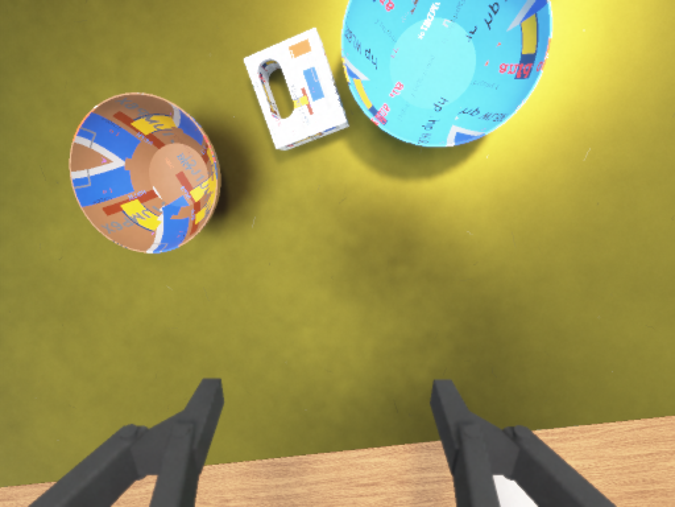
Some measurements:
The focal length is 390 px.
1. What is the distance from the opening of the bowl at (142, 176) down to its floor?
0.046 metres
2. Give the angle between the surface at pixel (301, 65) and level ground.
0°
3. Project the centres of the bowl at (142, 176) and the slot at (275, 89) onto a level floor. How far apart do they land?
0.102 metres
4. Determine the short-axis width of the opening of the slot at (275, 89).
0.017 metres
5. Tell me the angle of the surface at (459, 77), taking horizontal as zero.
0°
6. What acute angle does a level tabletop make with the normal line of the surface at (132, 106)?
22°
